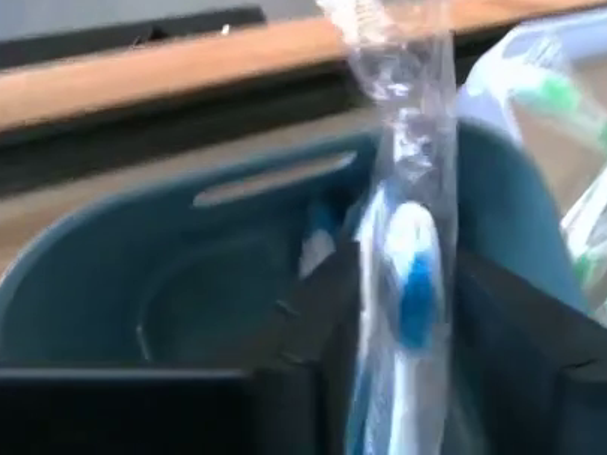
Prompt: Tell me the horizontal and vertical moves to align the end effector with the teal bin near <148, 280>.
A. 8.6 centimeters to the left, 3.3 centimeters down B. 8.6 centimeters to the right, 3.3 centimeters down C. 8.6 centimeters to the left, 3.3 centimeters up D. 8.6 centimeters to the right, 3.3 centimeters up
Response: A

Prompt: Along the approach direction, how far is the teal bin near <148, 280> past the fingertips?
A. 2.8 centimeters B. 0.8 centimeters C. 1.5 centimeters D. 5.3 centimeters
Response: D

